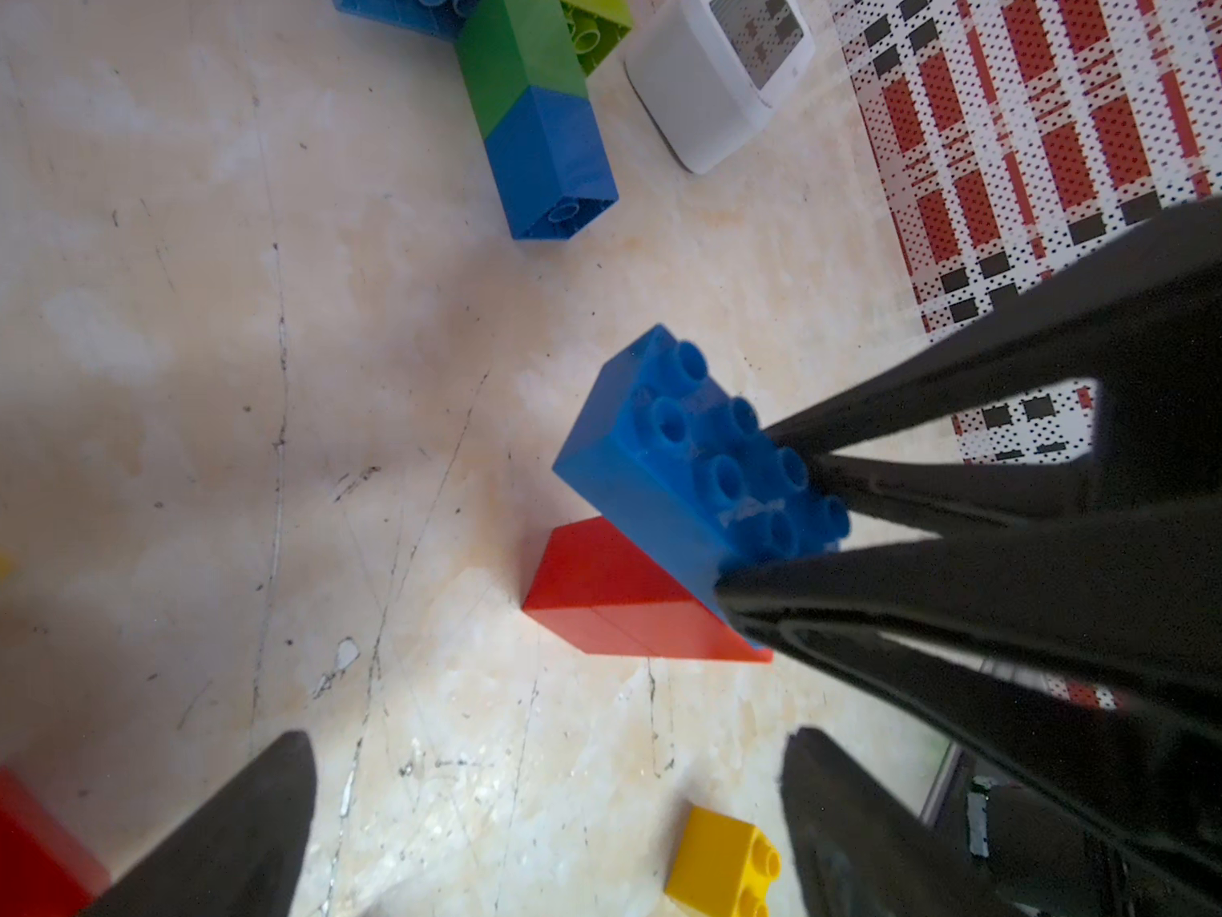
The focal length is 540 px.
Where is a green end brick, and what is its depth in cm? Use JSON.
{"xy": [516, 54], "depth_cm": 19.1}
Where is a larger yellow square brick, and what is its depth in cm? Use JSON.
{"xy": [729, 858], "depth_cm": 19.4}
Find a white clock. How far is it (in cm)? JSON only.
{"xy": [719, 57], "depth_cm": 26.1}
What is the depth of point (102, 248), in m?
0.130
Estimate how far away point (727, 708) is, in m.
0.243
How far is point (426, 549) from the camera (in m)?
0.167
